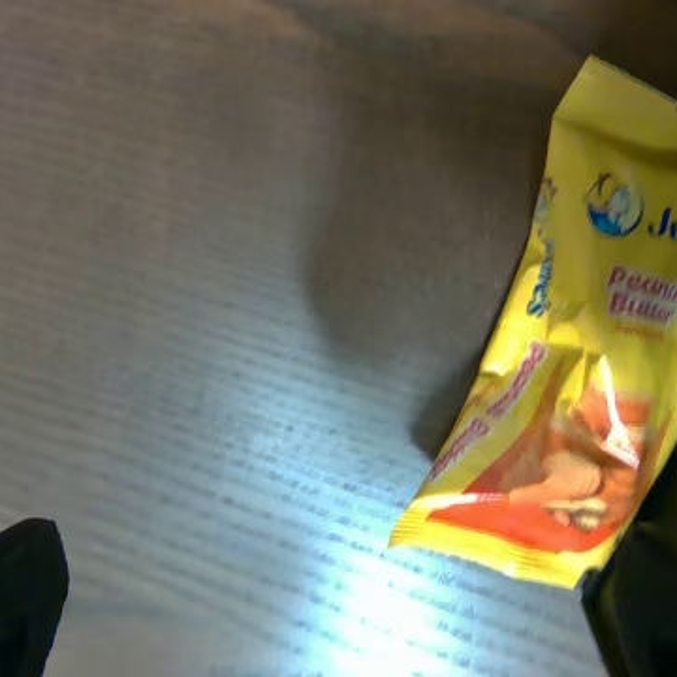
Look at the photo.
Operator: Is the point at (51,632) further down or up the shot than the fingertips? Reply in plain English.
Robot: In the shot, the point at (51,632) appears further down.
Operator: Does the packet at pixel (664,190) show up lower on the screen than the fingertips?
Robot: No.
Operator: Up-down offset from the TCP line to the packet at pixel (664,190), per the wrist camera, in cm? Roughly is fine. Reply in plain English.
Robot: In the gripper's frame, the packet sits relative to its pointing line, up or down, at 4 cm up.
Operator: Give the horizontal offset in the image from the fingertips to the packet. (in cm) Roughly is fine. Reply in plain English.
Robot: In the left-right direction, the packet is displaced from the claw by 7 cm to the right.
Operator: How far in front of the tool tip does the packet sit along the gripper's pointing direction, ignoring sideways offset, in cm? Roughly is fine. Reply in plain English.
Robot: Measured along the approach axis, the fingertips are short of the packet by 6 cm.
